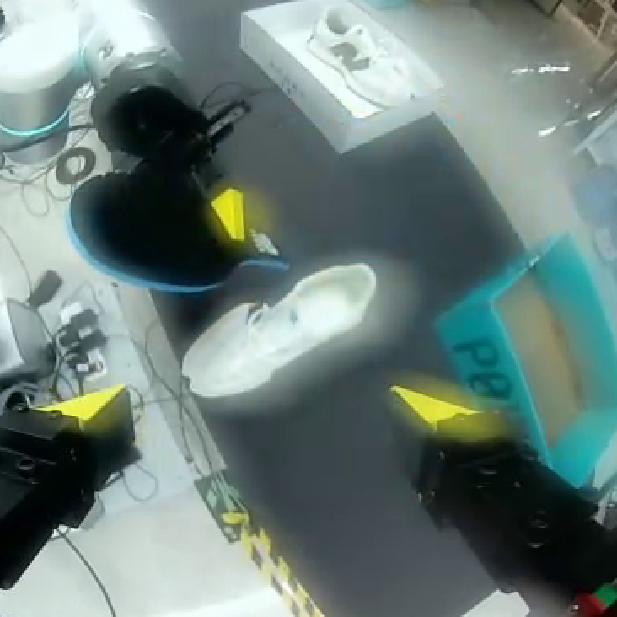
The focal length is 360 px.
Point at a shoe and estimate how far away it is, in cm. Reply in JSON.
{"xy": [278, 329], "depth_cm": 41.1}
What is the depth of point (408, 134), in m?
0.677
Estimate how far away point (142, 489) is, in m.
0.973
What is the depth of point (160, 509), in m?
1.018
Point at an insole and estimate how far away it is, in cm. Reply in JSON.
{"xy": [149, 235], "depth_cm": 19.4}
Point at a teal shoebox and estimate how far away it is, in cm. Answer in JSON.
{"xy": [545, 344], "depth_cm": 54.3}
